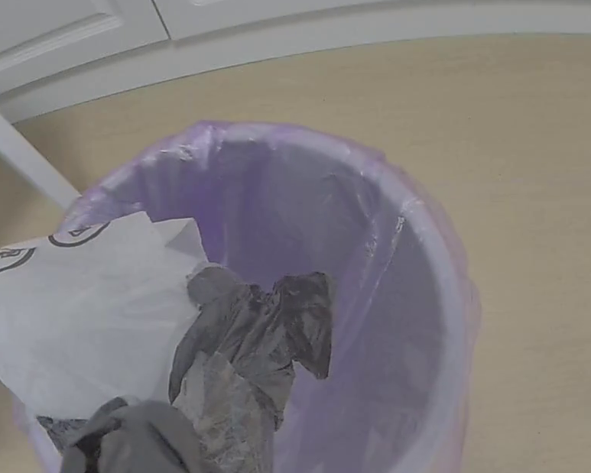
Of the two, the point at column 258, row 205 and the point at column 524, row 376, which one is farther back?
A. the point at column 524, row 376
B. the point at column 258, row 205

A. the point at column 524, row 376

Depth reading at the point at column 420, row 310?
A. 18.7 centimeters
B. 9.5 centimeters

A. 18.7 centimeters

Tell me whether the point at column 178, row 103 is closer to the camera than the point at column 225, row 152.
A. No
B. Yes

A. No

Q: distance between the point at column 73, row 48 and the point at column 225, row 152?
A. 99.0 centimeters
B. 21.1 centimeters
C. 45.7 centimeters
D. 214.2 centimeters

C. 45.7 centimeters

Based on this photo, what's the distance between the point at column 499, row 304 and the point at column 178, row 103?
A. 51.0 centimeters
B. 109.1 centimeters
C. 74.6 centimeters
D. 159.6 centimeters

A. 51.0 centimeters

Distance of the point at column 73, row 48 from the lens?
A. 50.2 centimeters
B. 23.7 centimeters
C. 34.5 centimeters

A. 50.2 centimeters

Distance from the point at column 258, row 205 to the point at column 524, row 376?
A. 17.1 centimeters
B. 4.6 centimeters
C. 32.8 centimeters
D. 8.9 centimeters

C. 32.8 centimeters

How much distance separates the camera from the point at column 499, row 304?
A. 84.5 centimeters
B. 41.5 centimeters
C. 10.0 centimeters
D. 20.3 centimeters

B. 41.5 centimeters

